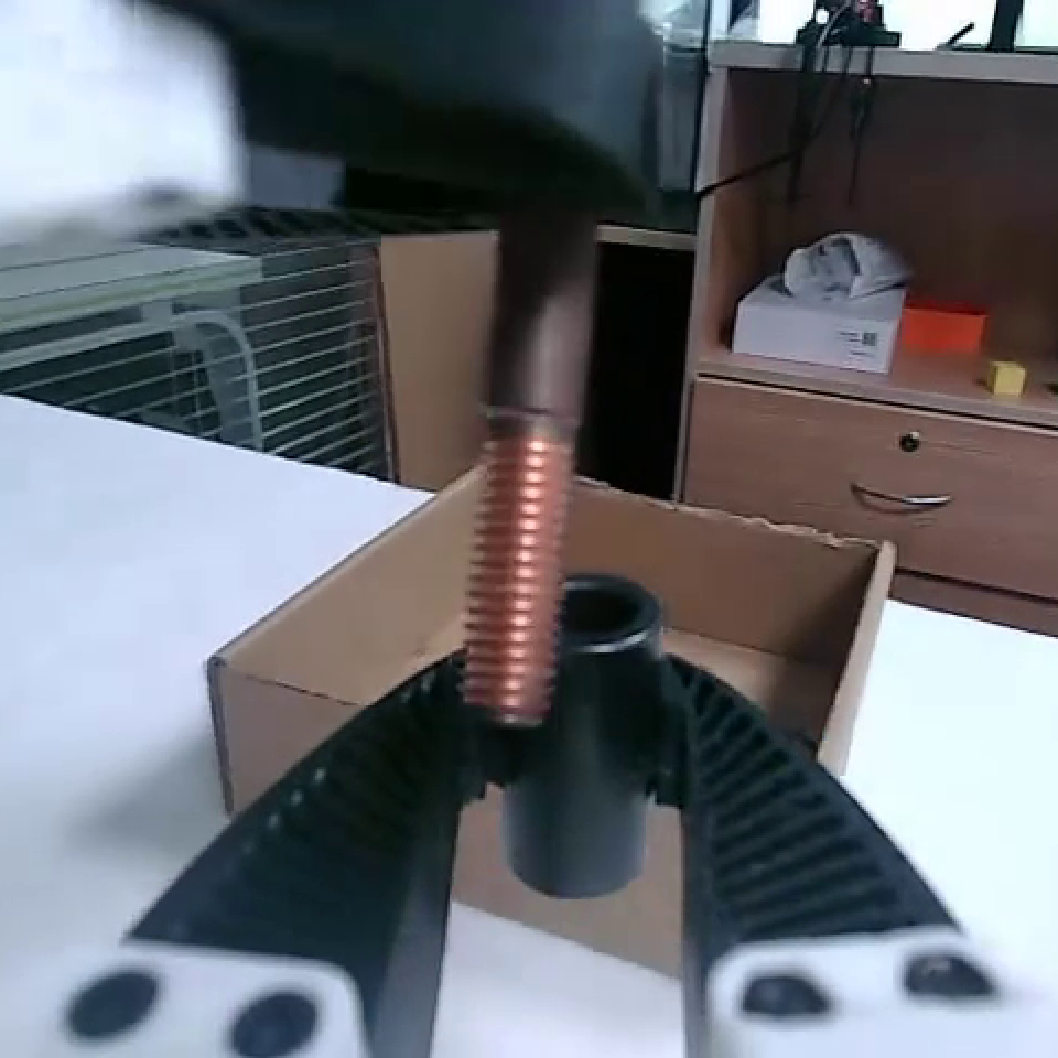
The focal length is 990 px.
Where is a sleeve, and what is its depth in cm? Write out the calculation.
Location: (589, 794)
Endpoints: (556, 898), (623, 578)
Span in the image = √((623 - 556)² + (898 - 578)²) = 327 px
Actual span ≈ 4.3 cm
Depth = focal length × actual span / span in the image = 990 × 4.3 / 327 = 13.0 cm
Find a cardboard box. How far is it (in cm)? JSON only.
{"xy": [307, 664], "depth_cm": 27.6}
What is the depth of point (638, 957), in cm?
22.9
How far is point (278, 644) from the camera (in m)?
0.261
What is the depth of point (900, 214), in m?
1.250
